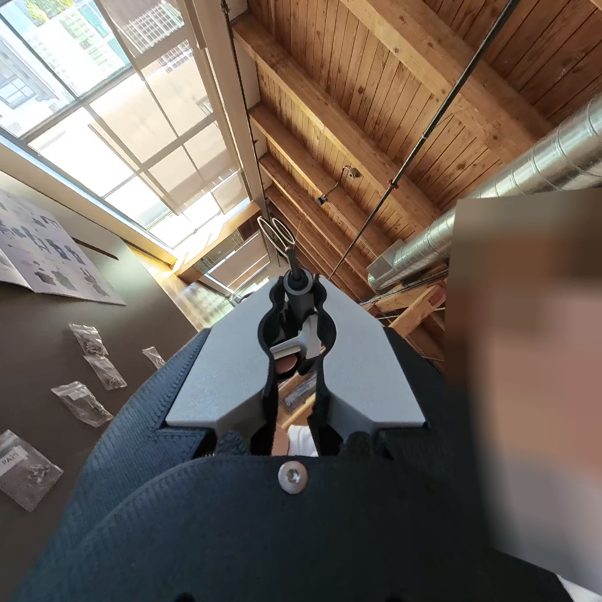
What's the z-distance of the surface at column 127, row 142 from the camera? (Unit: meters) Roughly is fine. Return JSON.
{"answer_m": 3.7}
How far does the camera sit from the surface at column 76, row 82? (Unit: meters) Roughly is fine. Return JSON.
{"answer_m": 2.8}
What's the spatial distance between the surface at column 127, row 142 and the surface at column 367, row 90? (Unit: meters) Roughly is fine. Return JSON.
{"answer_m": 3.4}
